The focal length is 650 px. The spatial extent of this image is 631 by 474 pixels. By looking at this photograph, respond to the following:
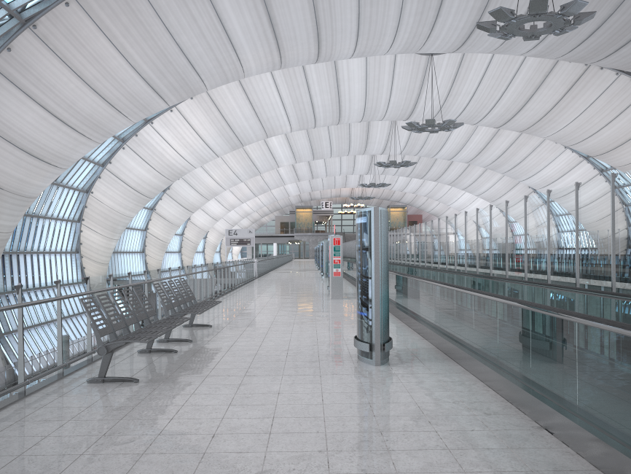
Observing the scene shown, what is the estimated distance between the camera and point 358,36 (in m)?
31.1

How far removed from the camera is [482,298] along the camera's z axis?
23.0 ft

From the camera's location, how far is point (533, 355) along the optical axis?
5.41 m

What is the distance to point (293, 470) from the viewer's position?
3992mm

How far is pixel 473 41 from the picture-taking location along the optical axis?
108ft

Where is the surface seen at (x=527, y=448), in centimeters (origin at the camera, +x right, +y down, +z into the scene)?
(145, 145, 438)

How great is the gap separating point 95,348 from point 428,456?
5610 millimetres

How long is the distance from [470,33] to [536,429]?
2978 centimetres

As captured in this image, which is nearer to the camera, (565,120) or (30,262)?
(30,262)

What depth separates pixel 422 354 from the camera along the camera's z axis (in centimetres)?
847

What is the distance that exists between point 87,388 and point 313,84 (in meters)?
40.0

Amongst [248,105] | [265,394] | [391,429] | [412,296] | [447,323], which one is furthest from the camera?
[248,105]

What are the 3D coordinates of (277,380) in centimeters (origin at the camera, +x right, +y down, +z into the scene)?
(-41, 152, 683)

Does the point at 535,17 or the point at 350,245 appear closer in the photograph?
the point at 535,17

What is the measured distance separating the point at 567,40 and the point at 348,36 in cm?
1087

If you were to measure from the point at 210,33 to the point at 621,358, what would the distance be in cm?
2707

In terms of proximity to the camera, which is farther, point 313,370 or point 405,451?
point 313,370

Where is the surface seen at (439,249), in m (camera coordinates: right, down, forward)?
(3.24, 0.33, 16.81)

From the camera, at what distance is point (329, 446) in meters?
4.48

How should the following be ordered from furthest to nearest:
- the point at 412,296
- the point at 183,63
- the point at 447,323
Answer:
the point at 183,63, the point at 412,296, the point at 447,323

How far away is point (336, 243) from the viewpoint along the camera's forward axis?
18.5 meters

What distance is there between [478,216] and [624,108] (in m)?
38.1

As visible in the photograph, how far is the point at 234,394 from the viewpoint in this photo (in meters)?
6.17
